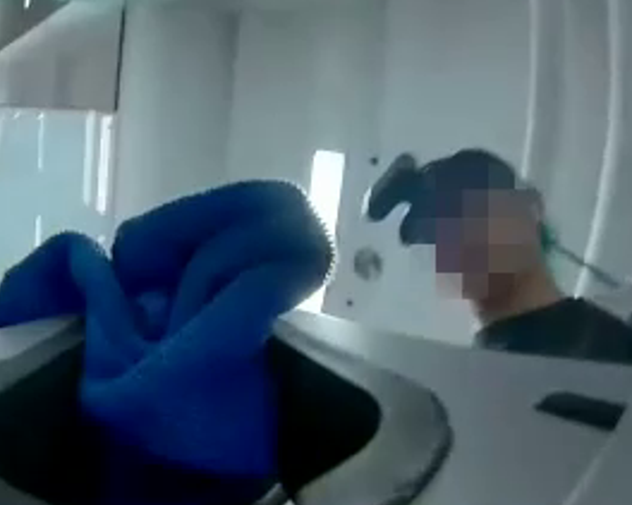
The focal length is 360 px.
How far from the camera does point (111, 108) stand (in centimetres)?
244.6

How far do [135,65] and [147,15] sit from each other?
0.44 metres

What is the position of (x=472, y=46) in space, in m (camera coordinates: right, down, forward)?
(0.837, -0.920, 1.653)

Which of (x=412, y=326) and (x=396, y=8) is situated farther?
(x=412, y=326)

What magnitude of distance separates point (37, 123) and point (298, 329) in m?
2.83

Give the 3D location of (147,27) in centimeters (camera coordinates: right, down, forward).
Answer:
(-123.5, -173.8, 222.4)

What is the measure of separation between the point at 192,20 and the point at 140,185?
1522mm

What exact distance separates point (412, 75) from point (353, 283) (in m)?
1.35

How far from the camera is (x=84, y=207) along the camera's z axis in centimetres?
247.5

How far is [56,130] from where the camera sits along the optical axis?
2086 mm

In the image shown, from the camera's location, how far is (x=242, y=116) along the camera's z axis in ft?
9.18

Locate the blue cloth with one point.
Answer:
(199, 281)

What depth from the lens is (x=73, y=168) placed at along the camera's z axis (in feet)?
7.54

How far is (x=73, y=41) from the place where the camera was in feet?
6.92

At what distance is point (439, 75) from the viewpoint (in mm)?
1795

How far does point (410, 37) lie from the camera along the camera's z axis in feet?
5.90
